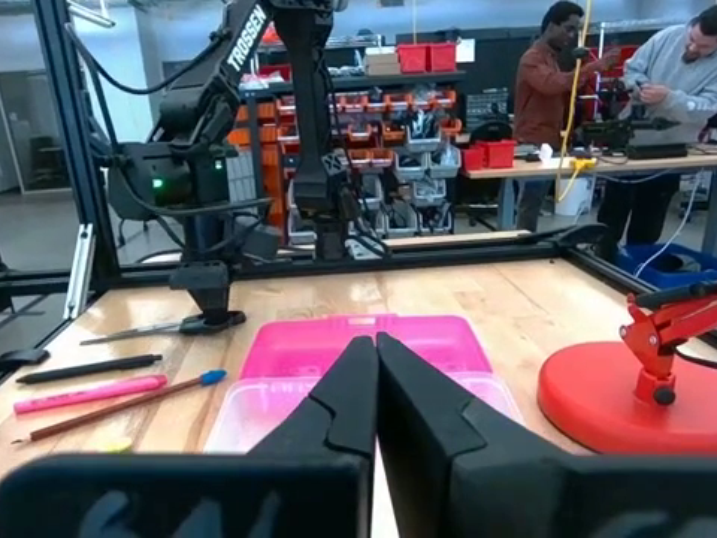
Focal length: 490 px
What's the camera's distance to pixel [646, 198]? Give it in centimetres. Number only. 260.4
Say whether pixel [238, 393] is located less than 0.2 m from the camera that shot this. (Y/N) N
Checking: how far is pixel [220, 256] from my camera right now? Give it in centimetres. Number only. 53.4
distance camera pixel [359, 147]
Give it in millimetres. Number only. 2183
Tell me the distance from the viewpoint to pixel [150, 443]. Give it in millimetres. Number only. 381
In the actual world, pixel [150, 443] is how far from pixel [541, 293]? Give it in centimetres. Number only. 49.3
